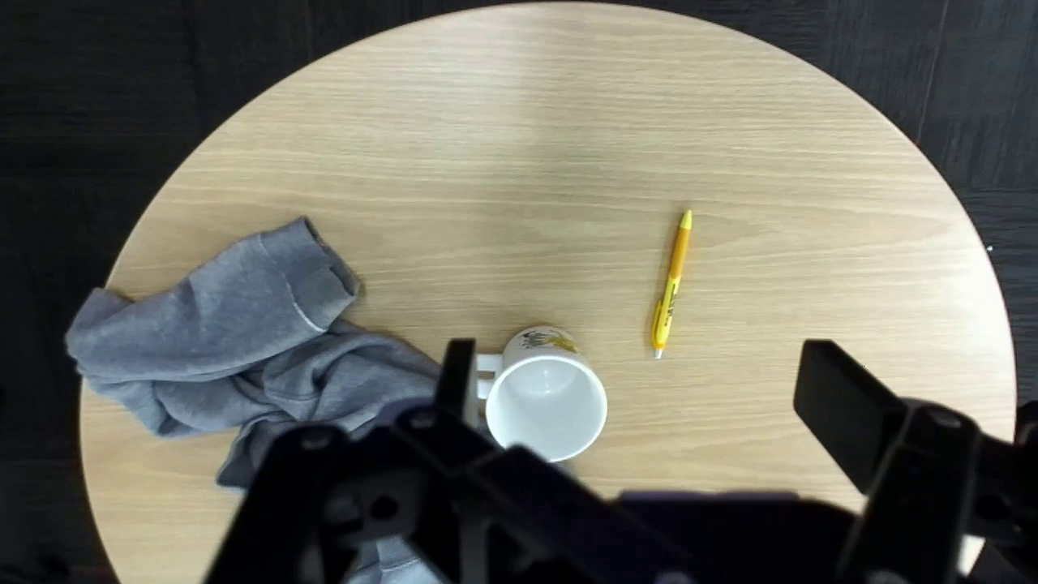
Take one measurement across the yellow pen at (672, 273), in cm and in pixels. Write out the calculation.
Physical size ~ 13.5 cm
Edges: (655, 356), (686, 210)
Size in pixels = sqrt((686 - 655)**2 + (356 - 210)**2) = 149 px
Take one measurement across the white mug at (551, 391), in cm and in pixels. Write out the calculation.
Physical size ~ 9.4 cm
Edges: (488, 427), (590, 370)
Size in pixels = sqrt((590 - 488)**2 + (427 - 370)**2) = 117 px
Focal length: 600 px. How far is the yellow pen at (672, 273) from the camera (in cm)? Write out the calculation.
Depth = focal length * physical size / size in pixels = 600 * 13.5 / 149 = 54.4 cm
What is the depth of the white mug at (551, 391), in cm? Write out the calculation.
Depth = focal length * physical size / size in pixels = 600 * 9.4 / 117 = 48.2 cm
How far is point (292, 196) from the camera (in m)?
0.50
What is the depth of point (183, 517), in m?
0.60
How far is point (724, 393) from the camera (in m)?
0.57
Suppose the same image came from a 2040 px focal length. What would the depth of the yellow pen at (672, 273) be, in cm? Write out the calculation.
Depth = focal length * physical size / size in pixels = 2040 * 13.5 / 149 = 184.8 cm
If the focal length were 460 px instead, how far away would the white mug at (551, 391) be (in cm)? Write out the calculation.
Depth = focal length * physical size / size in pixels = 460 * 9.4 / 117 = 37.0 cm
